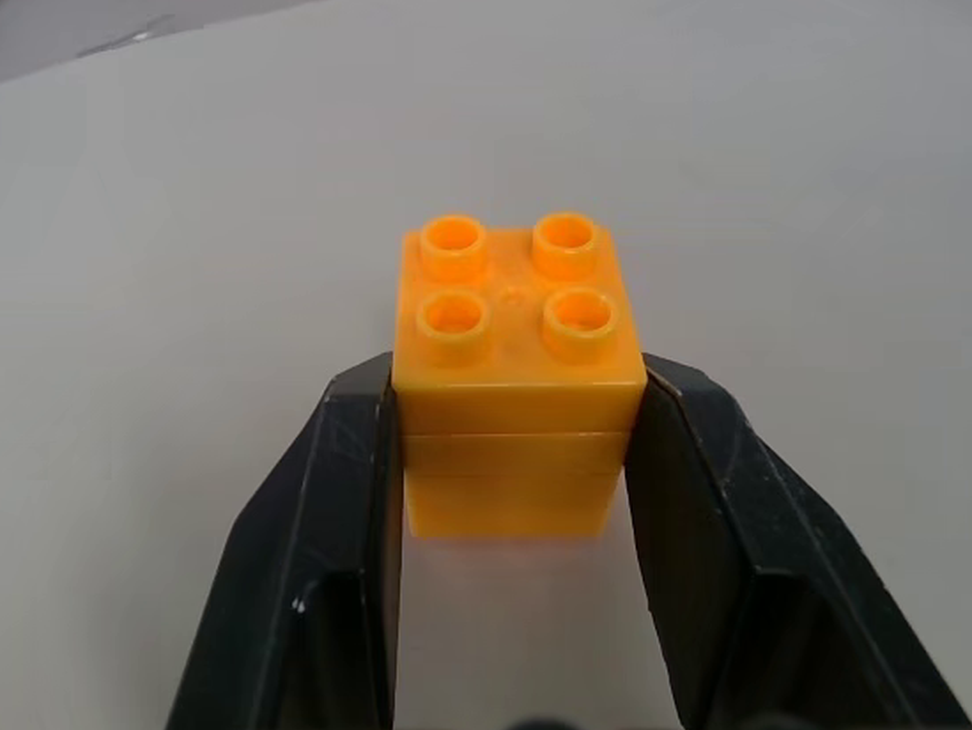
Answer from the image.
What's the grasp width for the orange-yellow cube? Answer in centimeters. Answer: about 2.9 centimeters
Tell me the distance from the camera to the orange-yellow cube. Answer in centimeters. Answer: about 8.2 centimeters
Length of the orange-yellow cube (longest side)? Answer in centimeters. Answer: about 4.5 centimeters
